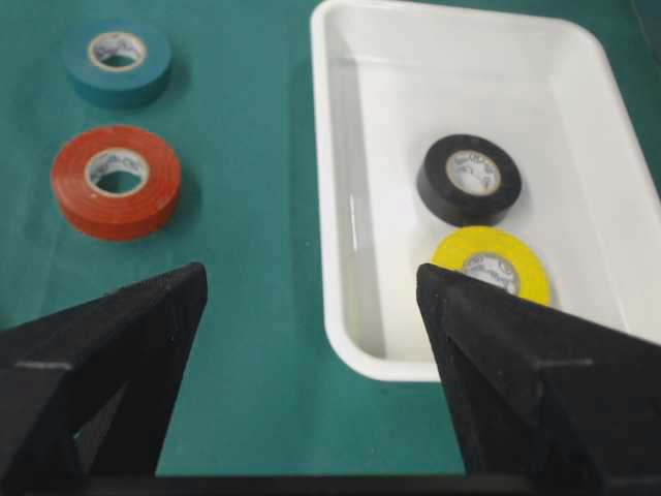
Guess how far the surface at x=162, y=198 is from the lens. 39.3cm.
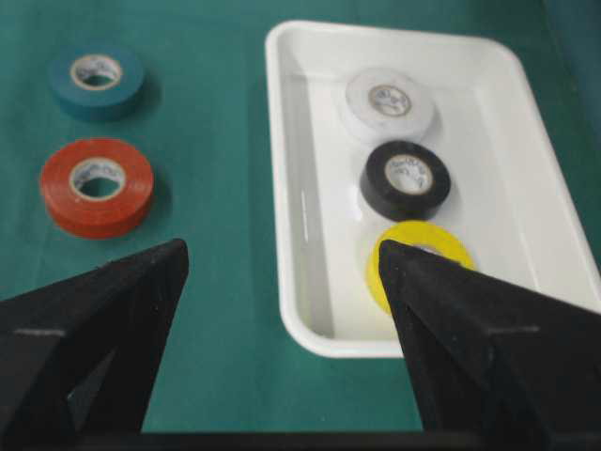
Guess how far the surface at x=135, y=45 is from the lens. 50.7cm.
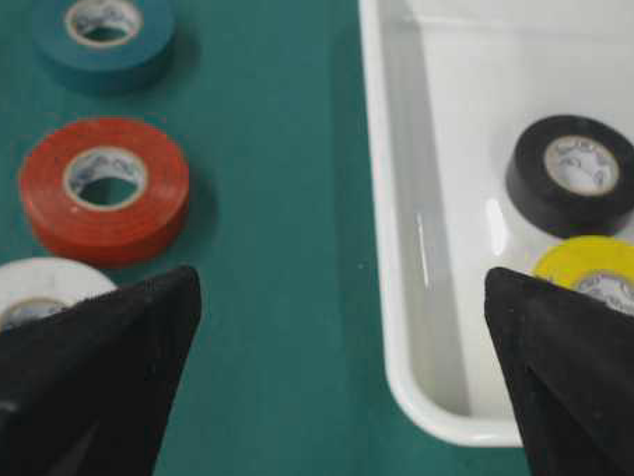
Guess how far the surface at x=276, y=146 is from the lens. 45.2cm.
